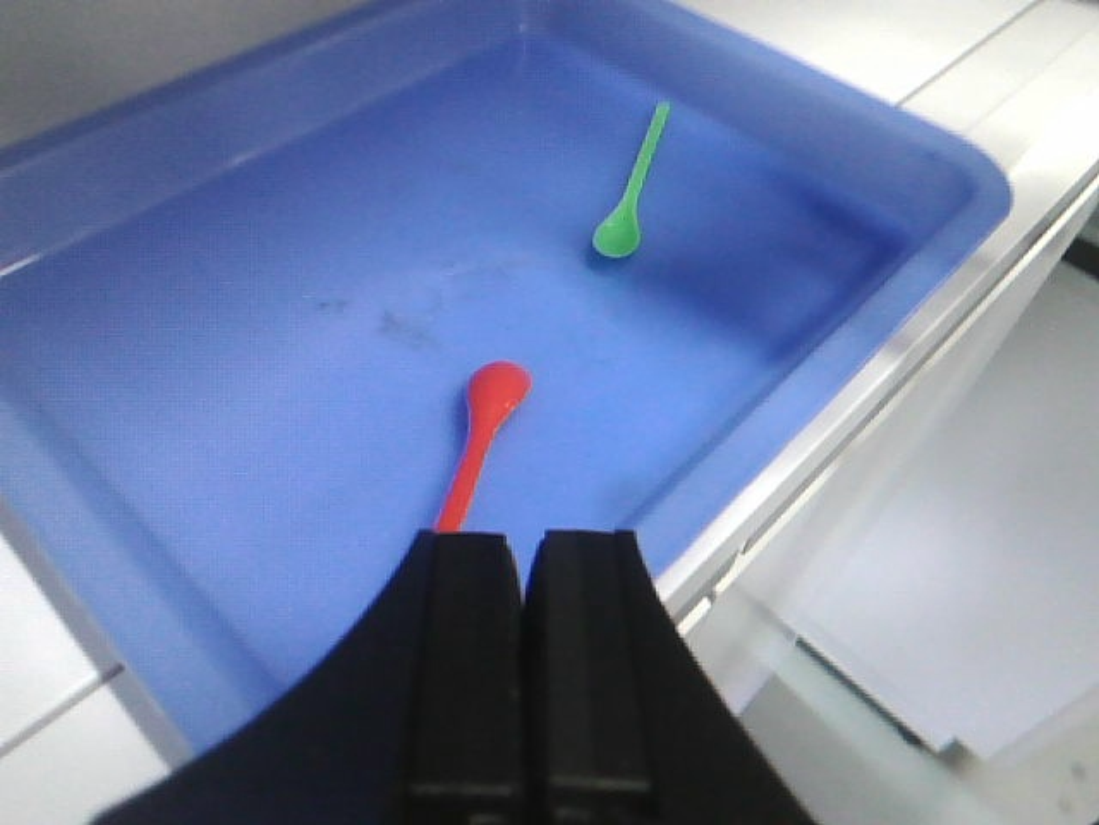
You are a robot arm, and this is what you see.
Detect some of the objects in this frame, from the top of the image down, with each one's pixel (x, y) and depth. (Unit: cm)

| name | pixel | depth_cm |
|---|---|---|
| green spoon | [619, 234] | 31.9 |
| blue tray | [248, 305] | 29.7 |
| red spoon | [495, 391] | 26.5 |

